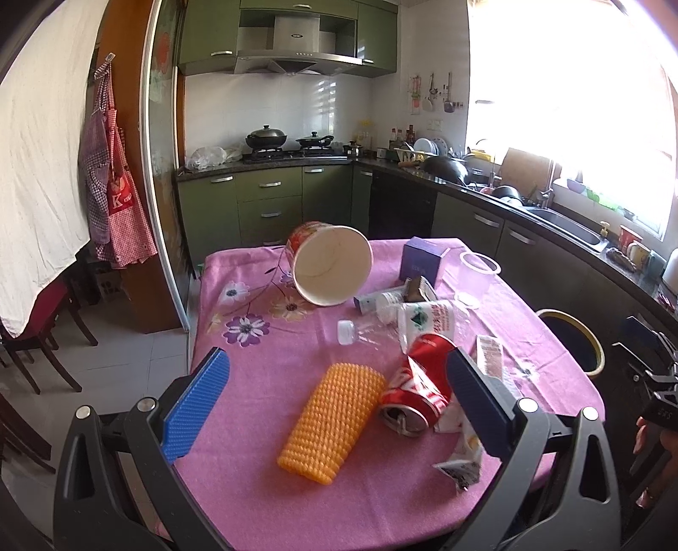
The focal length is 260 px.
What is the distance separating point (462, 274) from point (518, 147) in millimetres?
1385

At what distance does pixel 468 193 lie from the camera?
985 millimetres

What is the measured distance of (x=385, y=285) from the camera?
484 mm

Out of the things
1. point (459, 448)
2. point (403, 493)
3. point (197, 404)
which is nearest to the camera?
point (197, 404)

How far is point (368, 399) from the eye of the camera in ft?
0.812

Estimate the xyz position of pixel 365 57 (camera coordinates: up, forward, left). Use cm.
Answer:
(176.8, 152.7, -23.1)

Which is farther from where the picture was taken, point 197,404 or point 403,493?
point 403,493

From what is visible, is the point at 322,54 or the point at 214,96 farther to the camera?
the point at 214,96

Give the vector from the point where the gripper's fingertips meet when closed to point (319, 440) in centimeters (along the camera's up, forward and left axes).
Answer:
(-11.3, 7.3, 1.5)

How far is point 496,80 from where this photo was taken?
1.076 metres

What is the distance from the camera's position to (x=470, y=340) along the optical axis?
35.5 cm

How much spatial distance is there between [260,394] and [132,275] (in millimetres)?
1251

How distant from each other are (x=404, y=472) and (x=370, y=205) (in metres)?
1.686

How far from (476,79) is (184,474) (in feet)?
7.066

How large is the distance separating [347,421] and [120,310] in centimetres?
194.9

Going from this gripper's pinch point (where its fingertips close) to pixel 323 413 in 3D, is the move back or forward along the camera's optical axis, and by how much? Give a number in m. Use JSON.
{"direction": "forward", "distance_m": 0.100}

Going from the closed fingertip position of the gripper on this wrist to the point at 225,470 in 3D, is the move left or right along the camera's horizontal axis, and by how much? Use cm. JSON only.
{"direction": "left", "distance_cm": 10.8}

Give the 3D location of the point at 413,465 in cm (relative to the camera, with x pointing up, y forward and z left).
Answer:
(-18.7, 20.2, -7.7)

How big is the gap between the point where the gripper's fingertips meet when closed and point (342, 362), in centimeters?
20.7

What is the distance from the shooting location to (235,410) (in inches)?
9.85

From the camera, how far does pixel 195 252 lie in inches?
65.37

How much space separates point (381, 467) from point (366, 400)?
7.4 cm

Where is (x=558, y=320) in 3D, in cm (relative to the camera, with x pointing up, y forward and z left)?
(-10.8, 47.7, -56.7)

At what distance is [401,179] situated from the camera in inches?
53.93

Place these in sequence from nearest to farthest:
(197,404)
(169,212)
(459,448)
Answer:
(197,404) < (459,448) < (169,212)

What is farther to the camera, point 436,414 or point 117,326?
point 117,326

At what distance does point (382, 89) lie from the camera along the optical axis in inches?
75.81
